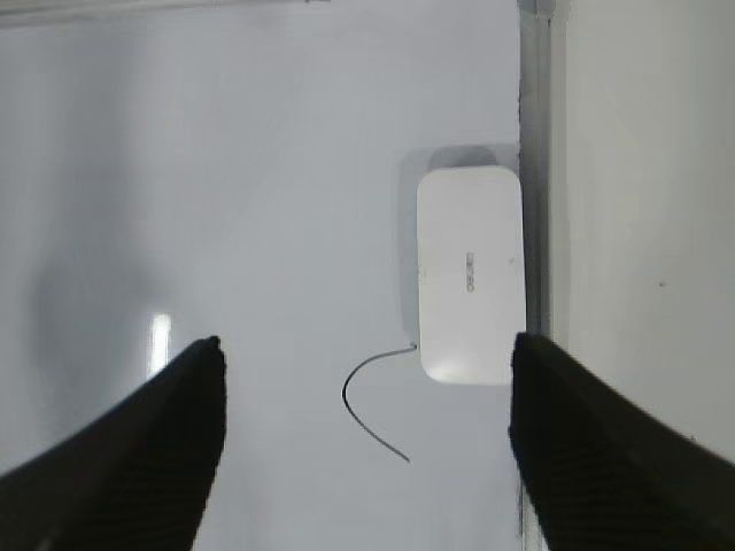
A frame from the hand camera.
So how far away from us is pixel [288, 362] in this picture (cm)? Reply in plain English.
Around 38.2 centimetres.
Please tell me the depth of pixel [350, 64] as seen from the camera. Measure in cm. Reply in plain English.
The camera is 38.9 centimetres from pixel [350, 64].
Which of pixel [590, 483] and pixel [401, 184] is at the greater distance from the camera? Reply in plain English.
Pixel [401, 184] is the more distant one.
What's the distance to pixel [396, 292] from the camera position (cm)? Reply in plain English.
I'd estimate 37.1 centimetres.
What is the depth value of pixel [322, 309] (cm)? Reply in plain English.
Maybe 38.0 centimetres.
